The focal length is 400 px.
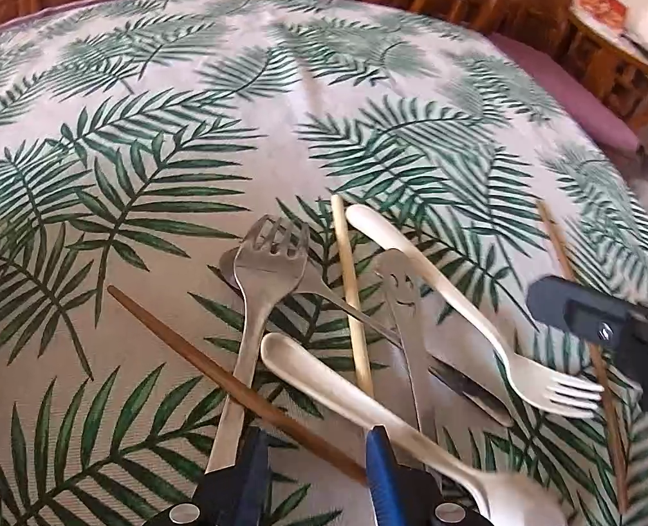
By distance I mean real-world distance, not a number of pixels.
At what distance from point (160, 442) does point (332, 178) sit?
15.6 centimetres

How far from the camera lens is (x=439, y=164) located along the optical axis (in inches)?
9.69

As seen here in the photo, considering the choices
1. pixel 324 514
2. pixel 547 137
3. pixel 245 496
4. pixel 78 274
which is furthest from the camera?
pixel 547 137

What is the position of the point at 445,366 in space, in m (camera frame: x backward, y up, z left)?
(-0.156, -0.042, -0.051)

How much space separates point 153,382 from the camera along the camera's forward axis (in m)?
0.128

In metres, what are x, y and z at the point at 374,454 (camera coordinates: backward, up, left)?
(-0.102, -0.053, -0.015)

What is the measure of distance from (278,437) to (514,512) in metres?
0.090

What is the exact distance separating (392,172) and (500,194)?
3.07 inches

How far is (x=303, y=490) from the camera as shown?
0.115m

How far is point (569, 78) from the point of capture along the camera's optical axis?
0.965m

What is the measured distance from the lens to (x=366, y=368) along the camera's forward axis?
146 millimetres

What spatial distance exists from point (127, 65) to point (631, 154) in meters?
1.158

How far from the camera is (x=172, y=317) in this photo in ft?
0.476

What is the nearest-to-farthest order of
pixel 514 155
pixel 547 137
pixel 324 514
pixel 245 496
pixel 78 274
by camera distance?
pixel 245 496, pixel 324 514, pixel 78 274, pixel 514 155, pixel 547 137

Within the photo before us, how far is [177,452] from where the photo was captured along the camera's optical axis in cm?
11.5

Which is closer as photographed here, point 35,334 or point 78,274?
point 35,334

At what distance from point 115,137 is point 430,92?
0.838 feet

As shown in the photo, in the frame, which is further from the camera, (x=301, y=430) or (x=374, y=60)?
(x=374, y=60)

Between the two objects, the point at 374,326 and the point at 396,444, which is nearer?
the point at 396,444

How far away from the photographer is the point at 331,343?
15.2cm

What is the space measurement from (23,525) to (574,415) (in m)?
0.239

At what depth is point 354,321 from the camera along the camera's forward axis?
0.523 feet

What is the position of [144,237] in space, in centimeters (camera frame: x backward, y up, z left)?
(-16.6, 1.4, 8.0)
